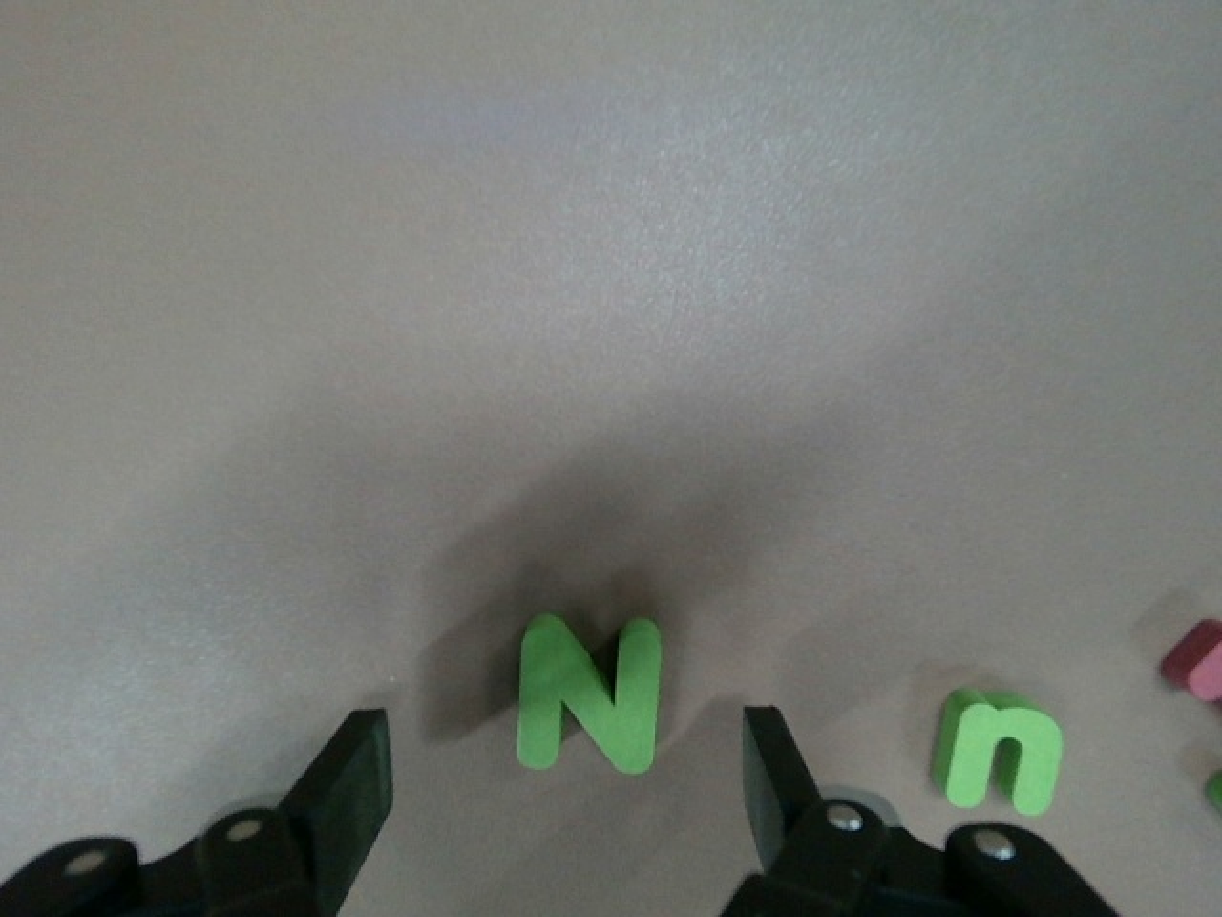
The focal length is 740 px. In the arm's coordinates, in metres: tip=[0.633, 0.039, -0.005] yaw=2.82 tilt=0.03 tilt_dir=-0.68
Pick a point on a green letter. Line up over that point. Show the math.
Green letter: at (562, 679)
Spot straight below the gripper: (566, 730)
Gap right in the image ≈ -0.001 m
Gap up in the image ≈ 0.015 m
Image right, in the arm's axes = (cos(yaw), sin(yaw)) = (cos(2.82), sin(2.82)) = (-0.949, 0.316)
Image up, in the arm's axes = (-sin(yaw), cos(yaw)) = (-0.316, -0.949)
Move = gap right · image right + gap up · image up = -0.001 · (-0.949, 0.316) + 0.015 · (-0.316, -0.949) = (-0.004, -0.015) m
Target = tip + move = (0.633, 0.039) + (-0.004, -0.015) = (0.629, 0.024) m
Distance to move = √((-0.004)² + (-0.015)²) = 0.016 m
Already lined up (within 0.02 m)? 0.016 < 0.02, so yes
